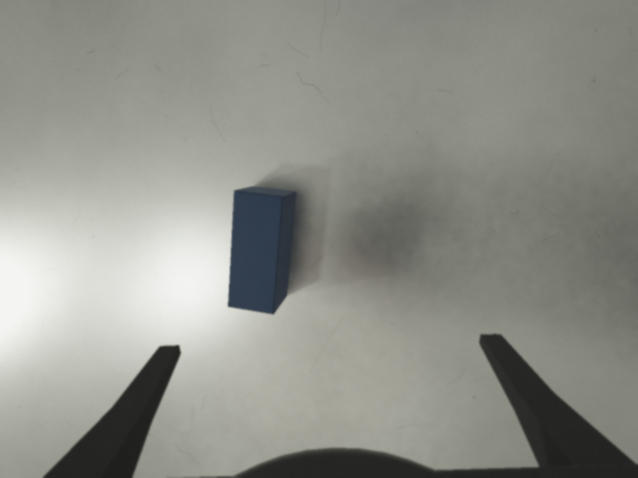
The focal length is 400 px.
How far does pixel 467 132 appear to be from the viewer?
18.1 cm

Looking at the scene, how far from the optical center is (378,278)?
201 millimetres

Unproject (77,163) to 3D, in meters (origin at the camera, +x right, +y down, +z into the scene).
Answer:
(-0.129, -0.040, 0.215)

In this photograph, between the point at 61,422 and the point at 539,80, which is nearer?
the point at 539,80

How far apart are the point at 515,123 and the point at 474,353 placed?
11.0cm

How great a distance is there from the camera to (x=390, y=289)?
20.1cm

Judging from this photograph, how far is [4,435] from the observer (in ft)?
0.860

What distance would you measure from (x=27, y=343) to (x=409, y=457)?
233mm

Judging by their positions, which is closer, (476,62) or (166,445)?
(476,62)

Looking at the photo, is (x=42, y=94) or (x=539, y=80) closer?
(x=539, y=80)

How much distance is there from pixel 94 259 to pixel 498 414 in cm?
23.1

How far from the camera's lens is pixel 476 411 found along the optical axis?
20.7 centimetres

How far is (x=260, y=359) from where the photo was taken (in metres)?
0.221

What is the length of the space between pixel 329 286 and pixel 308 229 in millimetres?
31

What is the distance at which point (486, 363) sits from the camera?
7.90 inches

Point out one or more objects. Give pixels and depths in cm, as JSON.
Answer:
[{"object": "block", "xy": [260, 248], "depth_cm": 17.9}]

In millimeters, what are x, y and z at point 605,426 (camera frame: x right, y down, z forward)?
(140, 92, 197)

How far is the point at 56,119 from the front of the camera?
21.2cm
